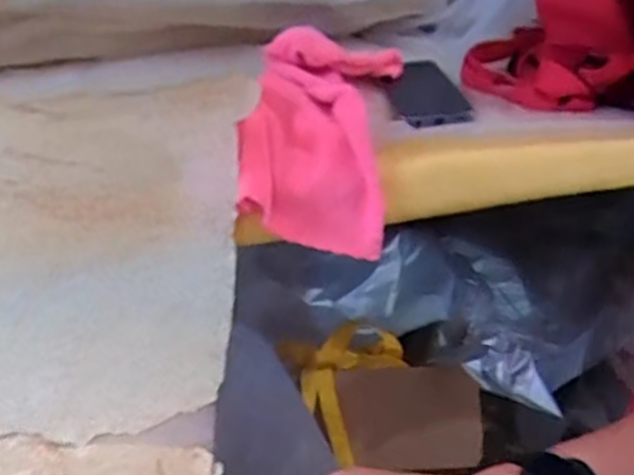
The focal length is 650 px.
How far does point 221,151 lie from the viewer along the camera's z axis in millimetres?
537

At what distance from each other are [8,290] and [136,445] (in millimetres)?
173

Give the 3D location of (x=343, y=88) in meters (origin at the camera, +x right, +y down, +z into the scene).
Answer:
(0.025, -0.139, 0.609)

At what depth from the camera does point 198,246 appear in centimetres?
54.6

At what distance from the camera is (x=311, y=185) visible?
0.564 meters

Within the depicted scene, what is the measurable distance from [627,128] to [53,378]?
21.21 inches

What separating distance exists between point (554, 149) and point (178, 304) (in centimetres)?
35.7

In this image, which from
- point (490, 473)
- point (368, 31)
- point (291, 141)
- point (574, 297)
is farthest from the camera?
point (574, 297)

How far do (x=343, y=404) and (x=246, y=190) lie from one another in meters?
0.371

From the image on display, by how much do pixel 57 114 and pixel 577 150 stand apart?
468 millimetres

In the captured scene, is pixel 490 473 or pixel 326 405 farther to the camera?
pixel 326 405

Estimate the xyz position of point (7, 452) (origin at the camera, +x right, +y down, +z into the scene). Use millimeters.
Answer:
(-223, 155, 470)

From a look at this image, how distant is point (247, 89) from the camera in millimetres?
614

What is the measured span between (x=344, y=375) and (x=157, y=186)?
1.201 ft

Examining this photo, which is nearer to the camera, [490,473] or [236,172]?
[490,473]

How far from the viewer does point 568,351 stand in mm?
906

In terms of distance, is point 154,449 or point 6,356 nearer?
point 154,449

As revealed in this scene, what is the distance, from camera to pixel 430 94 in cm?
73.9

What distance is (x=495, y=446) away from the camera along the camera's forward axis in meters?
1.051

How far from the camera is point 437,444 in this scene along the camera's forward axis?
2.597ft

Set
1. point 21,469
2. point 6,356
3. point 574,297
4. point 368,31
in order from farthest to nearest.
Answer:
1. point 574,297
2. point 368,31
3. point 6,356
4. point 21,469

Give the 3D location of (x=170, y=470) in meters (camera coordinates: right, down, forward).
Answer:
(-0.102, 0.163, 0.456)

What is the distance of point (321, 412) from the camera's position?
0.803 m
